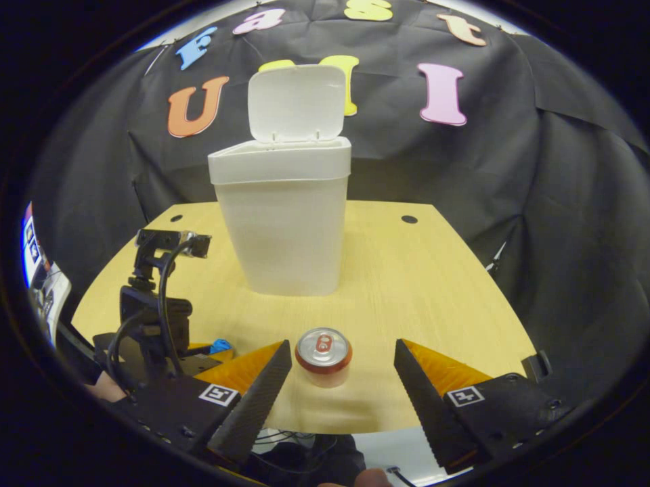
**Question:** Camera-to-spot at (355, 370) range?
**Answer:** 25.6 cm

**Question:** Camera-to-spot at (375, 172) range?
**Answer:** 70.6 cm

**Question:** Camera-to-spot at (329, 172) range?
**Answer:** 25.4 cm

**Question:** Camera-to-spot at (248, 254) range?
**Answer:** 34.2 cm

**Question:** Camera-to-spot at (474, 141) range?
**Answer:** 56.0 cm

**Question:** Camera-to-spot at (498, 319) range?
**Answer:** 29.6 cm

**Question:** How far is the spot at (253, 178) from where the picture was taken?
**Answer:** 25.9 cm

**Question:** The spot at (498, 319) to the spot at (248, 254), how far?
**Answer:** 46.9 cm

